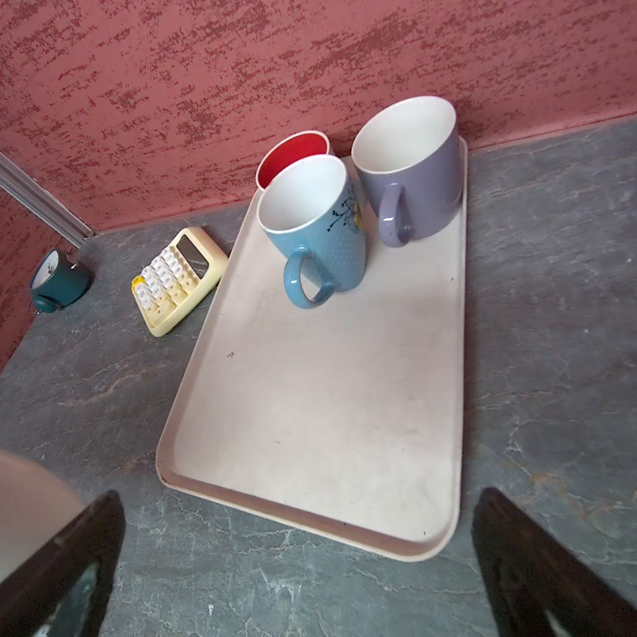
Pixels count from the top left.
Tell me how wide the blue cup at [322, 224] is. In inches, please. 2.9
Looking at this photo, is the red-lined cup at [304, 144] or the lavender cup at [428, 204] farther from where the picture was taken? red-lined cup
Distance of the red-lined cup at [304, 144] relative to the tray at [311, 432]? In inches, please. 11.0
